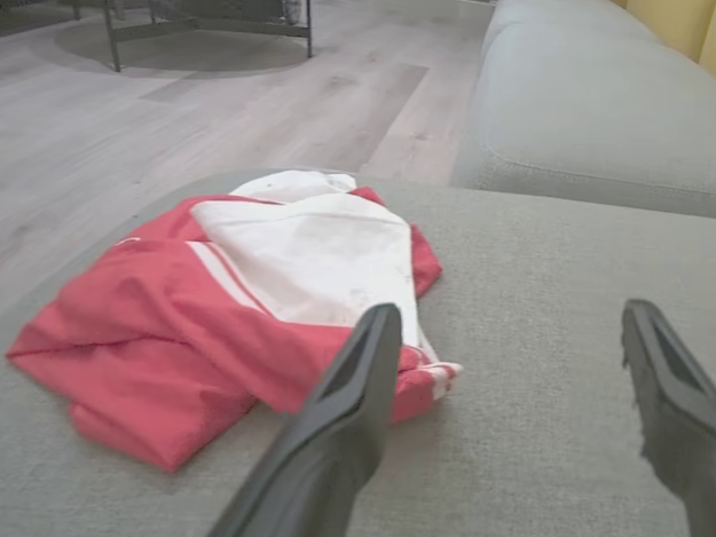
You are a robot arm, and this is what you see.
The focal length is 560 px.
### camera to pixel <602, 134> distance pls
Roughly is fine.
69 cm

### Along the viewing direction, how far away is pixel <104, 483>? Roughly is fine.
25 cm

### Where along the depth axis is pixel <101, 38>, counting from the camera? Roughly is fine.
243 cm

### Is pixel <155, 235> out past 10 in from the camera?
Yep

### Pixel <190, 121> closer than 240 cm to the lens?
Yep

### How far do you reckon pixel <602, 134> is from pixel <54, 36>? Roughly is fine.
236 cm

